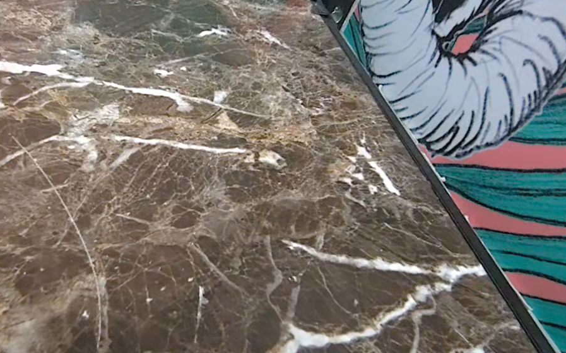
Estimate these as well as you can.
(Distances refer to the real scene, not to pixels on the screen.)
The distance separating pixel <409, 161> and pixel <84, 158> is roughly 8.3 inches.
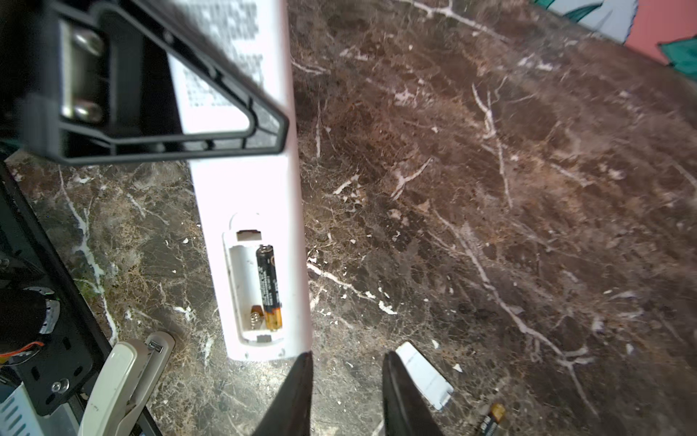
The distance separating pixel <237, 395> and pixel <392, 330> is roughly 6.9 inches.
